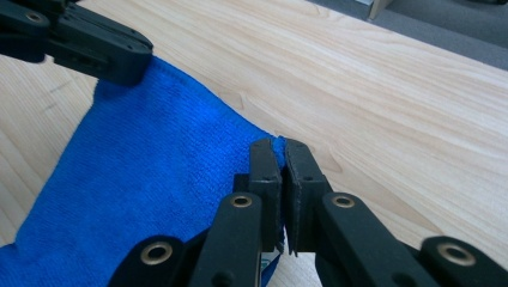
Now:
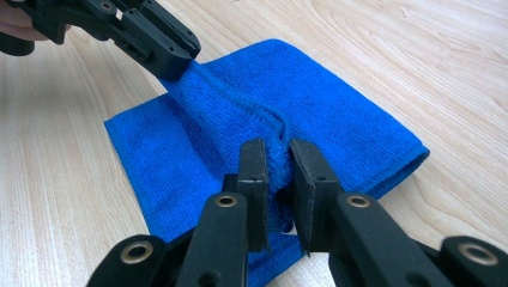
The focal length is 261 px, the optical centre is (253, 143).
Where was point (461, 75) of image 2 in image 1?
hidden
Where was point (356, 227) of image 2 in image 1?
on the gripper
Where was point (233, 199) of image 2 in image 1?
on the gripper
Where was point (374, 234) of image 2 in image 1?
on the gripper
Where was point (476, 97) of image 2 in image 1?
hidden
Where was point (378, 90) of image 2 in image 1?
hidden
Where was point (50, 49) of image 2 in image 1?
out of view
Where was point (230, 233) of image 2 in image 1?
on the gripper
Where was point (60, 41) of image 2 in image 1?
out of view
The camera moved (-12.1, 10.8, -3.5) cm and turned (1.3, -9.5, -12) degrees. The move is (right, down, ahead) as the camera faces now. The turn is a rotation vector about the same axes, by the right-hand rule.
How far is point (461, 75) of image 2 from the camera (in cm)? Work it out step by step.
In image 1: hidden, so can't triangulate
Depth ≈ 21.0 cm
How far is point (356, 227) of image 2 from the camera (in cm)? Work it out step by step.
In image 1: it moves with the camera, so can't triangulate
Depth ≈ 5.8 cm
